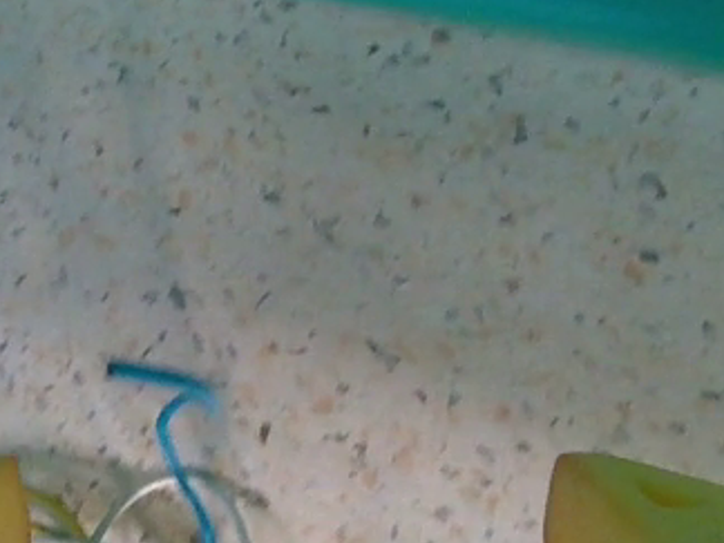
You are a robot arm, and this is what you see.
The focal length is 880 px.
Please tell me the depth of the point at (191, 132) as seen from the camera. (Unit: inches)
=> 6.4 in
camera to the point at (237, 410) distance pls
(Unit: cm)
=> 16.0 cm
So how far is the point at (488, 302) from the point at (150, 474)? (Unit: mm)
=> 71 mm
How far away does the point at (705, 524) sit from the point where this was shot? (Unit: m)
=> 0.080 m
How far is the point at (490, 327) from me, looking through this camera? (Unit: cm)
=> 14.6 cm
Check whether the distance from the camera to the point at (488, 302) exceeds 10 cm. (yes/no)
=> yes
